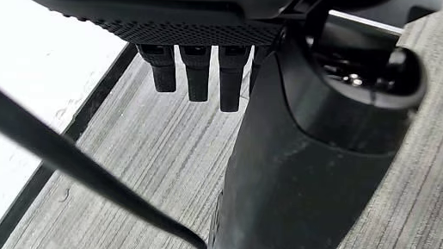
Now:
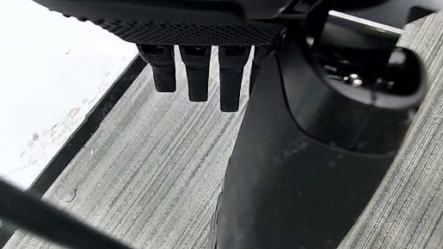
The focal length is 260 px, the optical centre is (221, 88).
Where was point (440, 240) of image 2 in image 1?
[421, 211]
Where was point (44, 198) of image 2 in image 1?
[37, 200]
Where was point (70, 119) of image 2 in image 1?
[58, 120]
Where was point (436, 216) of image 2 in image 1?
[416, 188]
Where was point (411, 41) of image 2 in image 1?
hidden
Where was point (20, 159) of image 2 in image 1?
[10, 163]
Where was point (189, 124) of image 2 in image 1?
[176, 117]
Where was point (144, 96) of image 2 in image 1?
[130, 93]
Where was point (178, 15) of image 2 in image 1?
on the gripper
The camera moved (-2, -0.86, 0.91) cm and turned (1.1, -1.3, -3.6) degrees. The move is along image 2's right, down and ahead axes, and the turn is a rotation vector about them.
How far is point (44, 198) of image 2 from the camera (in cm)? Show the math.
In image 1: (37, 200)
Lens distortion: small
With the camera's turn undone = (37, 200) rotated by (-1.1, 1.3, 3.6) degrees = (38, 193)
Shift in x = 38 - 44 = -6 px, too small to triangulate
Estimated depth ~ 56.0 cm
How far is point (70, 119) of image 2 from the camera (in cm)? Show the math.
In image 1: (58, 120)
Lens distortion: small
With the camera's turn undone = (58, 120) rotated by (-1.1, 1.3, 3.6) degrees = (64, 115)
Shift in x = 64 - 70 = -6 px, too small to triangulate
Estimated depth ~ 56.8 cm
